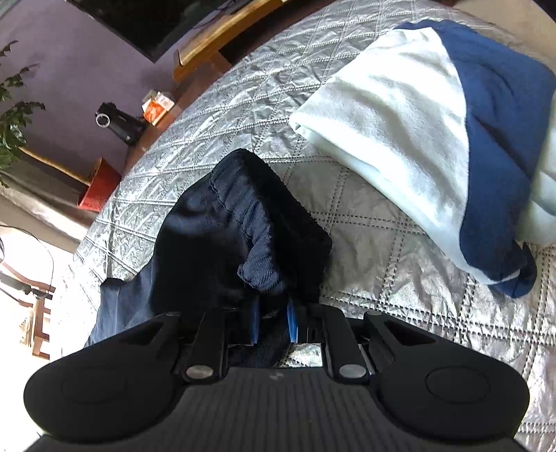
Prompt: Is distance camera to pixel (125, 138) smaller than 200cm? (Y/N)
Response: Y.

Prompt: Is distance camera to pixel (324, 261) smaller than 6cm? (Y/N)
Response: N.

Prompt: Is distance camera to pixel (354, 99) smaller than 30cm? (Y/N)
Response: Y.

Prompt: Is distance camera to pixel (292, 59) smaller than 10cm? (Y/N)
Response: N.

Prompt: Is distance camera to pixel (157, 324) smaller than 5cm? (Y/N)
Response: N.

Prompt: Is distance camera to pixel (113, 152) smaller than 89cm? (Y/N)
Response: N.

